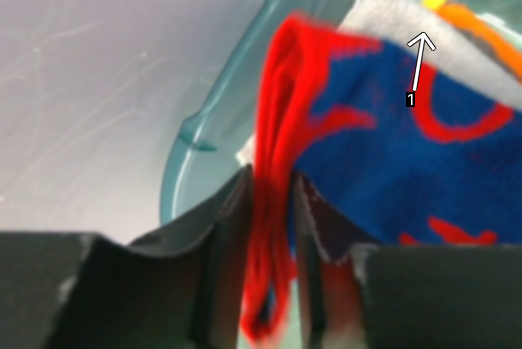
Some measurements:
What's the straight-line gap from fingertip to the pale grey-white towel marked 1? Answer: Approx. 9.6 cm
